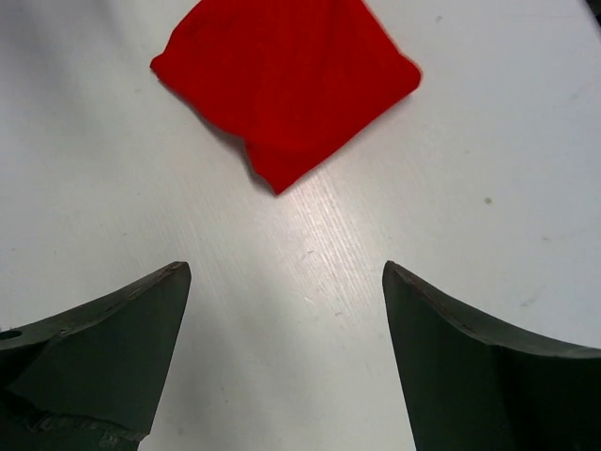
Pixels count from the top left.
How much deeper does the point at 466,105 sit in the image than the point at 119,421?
0.299 meters
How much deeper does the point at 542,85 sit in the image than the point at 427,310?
0.304 meters
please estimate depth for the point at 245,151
0.369 meters
